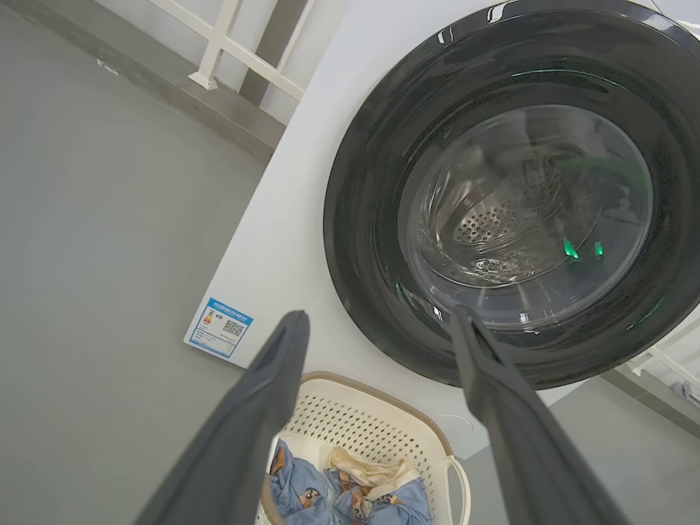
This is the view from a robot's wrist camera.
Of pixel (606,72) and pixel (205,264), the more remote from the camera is pixel (205,264).
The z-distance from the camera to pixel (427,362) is 20 inches.
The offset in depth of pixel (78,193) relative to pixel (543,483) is 25 inches.
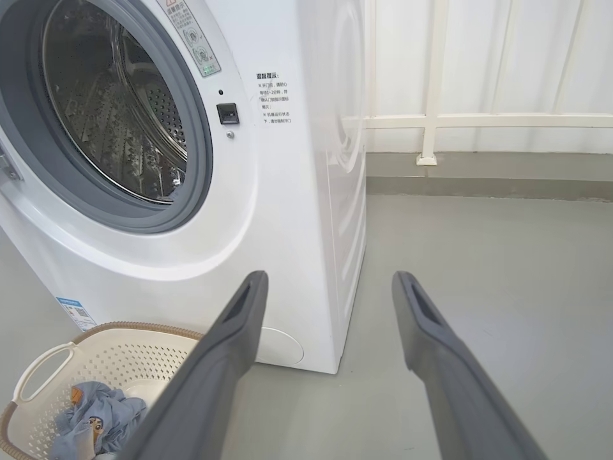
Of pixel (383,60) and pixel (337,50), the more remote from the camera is pixel (383,60).
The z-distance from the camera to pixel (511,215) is 37 inches.
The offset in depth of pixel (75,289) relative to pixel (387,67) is -17 inches.
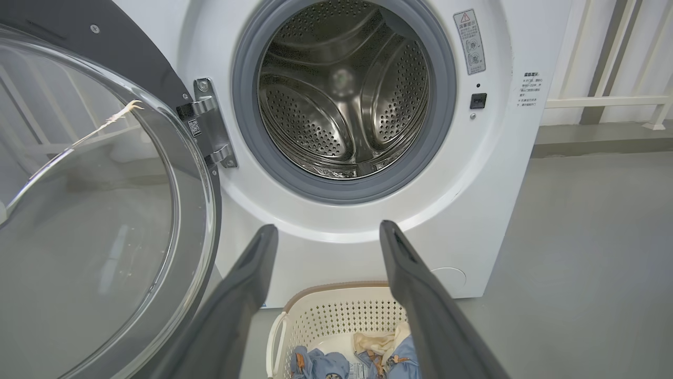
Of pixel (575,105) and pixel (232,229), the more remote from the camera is pixel (575,105).
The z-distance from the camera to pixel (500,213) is 18 inches.
